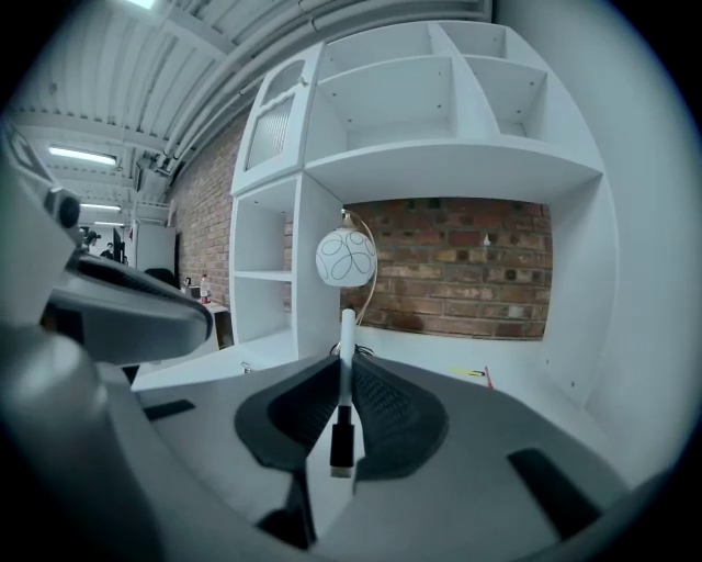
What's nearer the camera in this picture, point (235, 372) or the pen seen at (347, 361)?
The pen seen at (347, 361)
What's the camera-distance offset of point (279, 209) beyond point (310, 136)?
About 20.8cm
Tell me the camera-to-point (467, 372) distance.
About 36.2cm
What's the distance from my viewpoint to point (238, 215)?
About 45.4cm
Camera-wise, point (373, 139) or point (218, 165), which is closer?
Point (373, 139)
